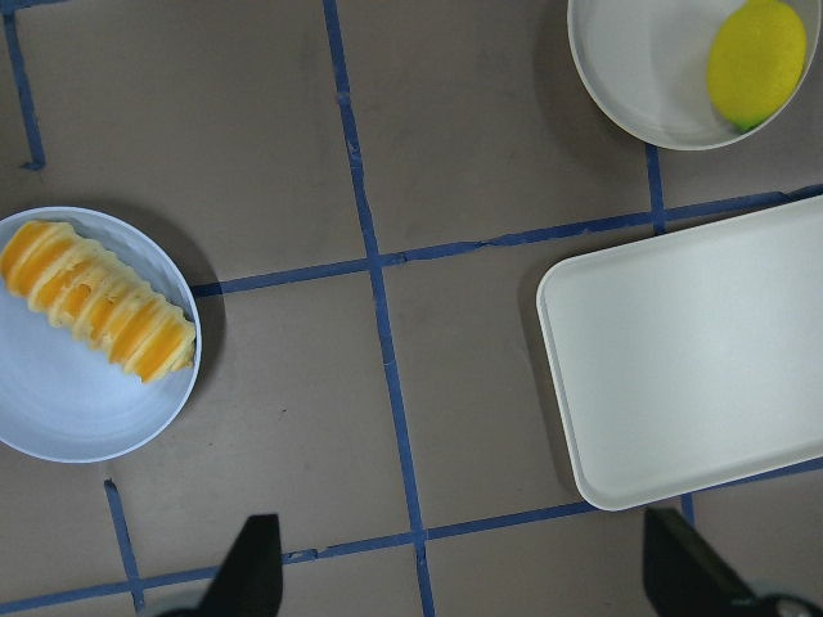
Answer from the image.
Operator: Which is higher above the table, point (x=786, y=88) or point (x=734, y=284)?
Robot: point (x=786, y=88)
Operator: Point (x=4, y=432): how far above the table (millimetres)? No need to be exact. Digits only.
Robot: 24
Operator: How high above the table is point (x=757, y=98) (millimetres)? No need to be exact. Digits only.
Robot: 50
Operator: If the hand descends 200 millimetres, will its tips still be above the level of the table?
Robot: yes
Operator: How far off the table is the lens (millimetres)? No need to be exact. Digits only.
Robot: 488
